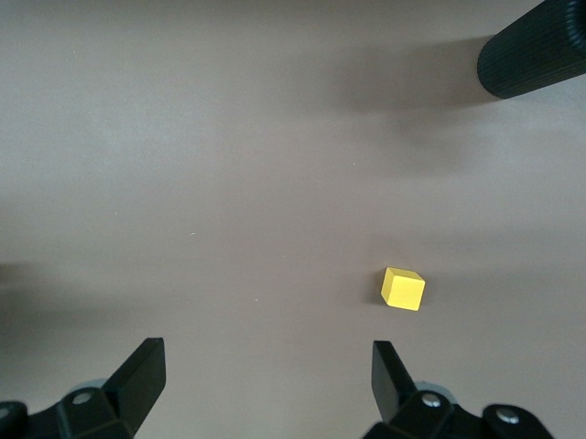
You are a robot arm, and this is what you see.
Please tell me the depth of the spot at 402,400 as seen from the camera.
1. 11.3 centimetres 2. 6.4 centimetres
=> 1. 11.3 centimetres
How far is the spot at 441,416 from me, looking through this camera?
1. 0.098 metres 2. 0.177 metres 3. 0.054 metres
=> 1. 0.098 metres
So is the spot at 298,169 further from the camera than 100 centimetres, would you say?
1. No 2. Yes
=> 1. No
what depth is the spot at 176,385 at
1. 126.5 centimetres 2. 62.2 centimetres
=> 2. 62.2 centimetres
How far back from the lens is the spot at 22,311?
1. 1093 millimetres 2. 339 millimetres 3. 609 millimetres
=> 3. 609 millimetres
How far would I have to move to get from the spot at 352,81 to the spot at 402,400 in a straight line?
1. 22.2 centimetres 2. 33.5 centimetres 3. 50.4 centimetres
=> 3. 50.4 centimetres
